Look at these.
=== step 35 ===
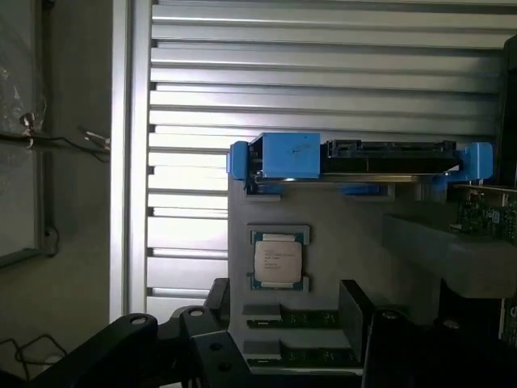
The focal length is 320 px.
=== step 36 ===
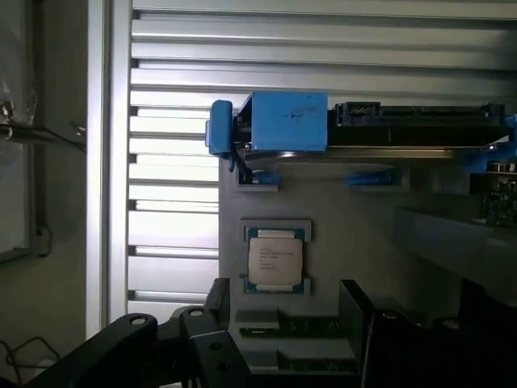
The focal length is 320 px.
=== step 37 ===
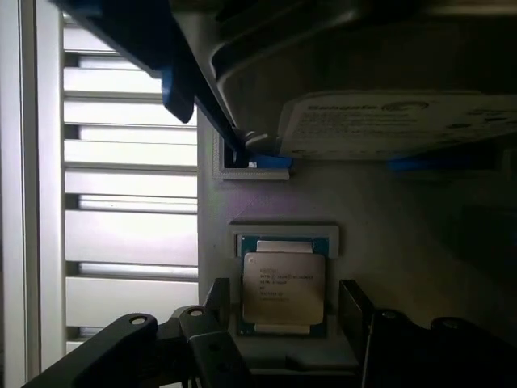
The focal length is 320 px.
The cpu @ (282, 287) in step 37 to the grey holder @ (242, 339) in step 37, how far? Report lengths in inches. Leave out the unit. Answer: 1.6
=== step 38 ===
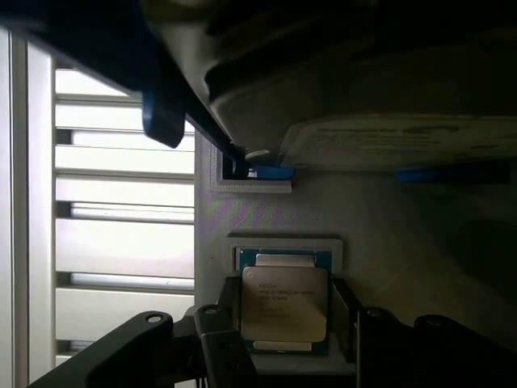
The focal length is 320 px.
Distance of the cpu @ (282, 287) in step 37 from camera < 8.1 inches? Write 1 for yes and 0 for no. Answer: 1
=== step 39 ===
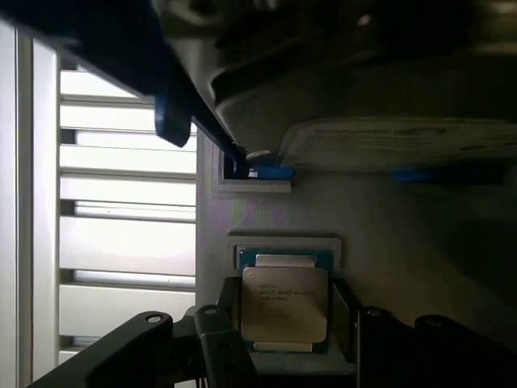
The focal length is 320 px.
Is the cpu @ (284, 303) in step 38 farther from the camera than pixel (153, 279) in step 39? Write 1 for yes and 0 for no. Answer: 0
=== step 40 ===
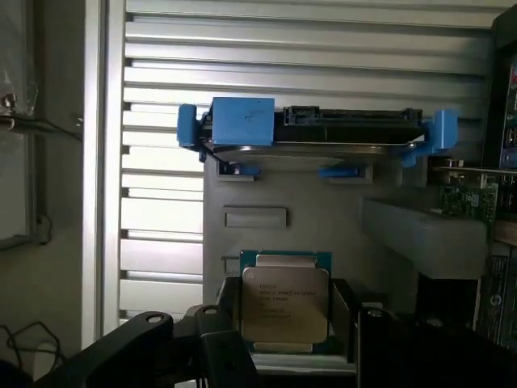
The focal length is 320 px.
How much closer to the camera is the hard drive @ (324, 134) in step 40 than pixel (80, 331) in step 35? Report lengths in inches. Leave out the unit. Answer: 40.2
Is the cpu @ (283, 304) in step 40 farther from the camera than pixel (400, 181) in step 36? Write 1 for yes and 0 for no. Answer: 0
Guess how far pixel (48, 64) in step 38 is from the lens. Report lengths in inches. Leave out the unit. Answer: 6.6
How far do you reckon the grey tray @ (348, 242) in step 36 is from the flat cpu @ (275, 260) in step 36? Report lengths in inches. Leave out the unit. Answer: 2.5
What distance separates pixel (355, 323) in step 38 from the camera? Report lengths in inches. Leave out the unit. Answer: 4.3
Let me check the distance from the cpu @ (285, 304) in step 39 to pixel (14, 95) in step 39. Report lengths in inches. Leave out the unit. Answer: 7.2
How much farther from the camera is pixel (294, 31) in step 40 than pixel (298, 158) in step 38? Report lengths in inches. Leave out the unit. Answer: 7.2
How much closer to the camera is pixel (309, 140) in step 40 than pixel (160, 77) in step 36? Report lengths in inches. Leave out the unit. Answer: 5.1
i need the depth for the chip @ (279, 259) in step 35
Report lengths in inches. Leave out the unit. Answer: 11.2
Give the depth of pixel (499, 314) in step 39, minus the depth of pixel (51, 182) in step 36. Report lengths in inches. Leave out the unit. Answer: -36.5
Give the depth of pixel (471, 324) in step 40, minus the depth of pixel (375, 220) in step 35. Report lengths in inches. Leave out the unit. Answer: -3.0
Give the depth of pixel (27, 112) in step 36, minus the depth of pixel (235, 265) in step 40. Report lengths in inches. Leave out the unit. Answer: 27.2
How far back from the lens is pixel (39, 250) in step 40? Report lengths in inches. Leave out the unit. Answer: 45.1
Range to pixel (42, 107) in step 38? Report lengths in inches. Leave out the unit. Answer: 6.7
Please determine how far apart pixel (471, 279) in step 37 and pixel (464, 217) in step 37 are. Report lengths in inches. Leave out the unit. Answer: 1.4
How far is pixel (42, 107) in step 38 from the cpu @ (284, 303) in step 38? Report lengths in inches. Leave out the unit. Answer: 6.5
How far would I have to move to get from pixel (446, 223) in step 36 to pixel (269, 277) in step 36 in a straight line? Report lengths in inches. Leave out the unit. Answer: 5.1
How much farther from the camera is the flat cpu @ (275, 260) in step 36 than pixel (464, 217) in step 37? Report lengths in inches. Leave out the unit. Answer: 3.2
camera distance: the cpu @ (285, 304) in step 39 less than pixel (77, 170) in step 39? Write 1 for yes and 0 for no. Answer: 1
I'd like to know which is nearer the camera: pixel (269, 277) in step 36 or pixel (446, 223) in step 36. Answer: pixel (446, 223) in step 36
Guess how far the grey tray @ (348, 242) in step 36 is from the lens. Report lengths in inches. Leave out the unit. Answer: 10.3
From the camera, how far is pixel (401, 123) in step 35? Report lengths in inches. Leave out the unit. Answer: 11.7
